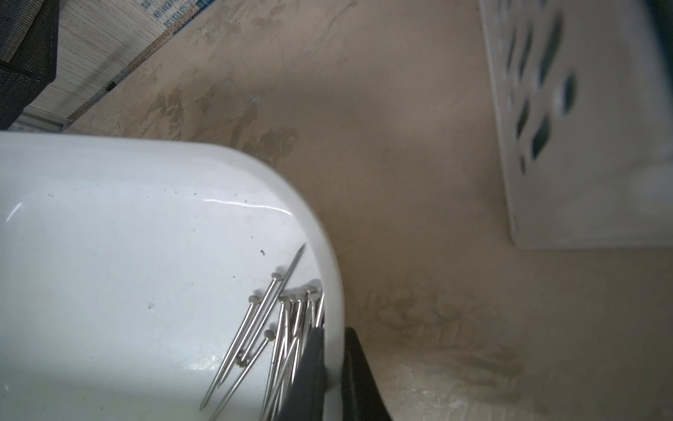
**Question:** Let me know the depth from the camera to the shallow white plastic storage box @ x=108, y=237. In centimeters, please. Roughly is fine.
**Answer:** 15 cm, roughly.

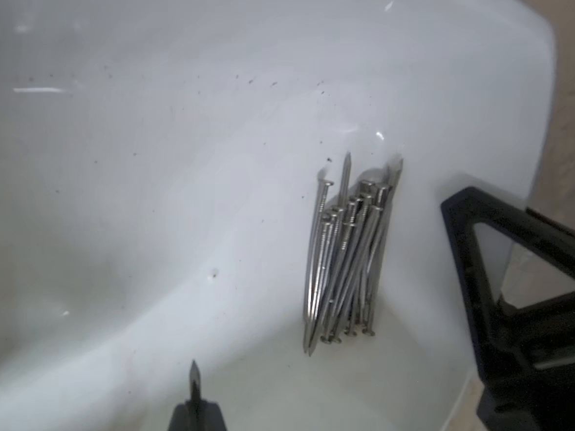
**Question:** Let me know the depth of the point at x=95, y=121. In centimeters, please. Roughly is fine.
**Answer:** 11 cm, roughly.

